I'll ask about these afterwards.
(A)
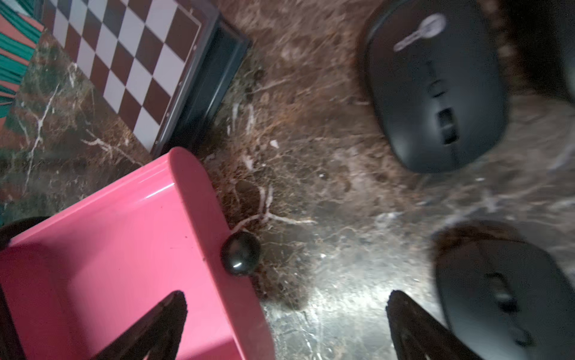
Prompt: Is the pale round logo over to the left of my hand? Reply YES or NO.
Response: NO

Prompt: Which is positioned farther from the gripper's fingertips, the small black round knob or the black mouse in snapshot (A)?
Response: the black mouse

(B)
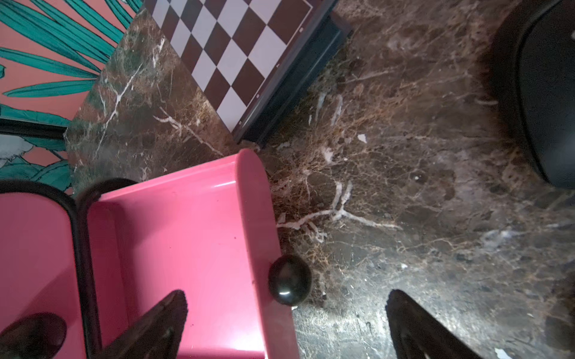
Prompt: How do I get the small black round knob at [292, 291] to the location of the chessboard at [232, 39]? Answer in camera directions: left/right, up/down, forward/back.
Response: left by 5.2 cm, up by 18.5 cm and forward by 5.1 cm

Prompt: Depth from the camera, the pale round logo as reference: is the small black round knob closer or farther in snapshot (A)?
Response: farther

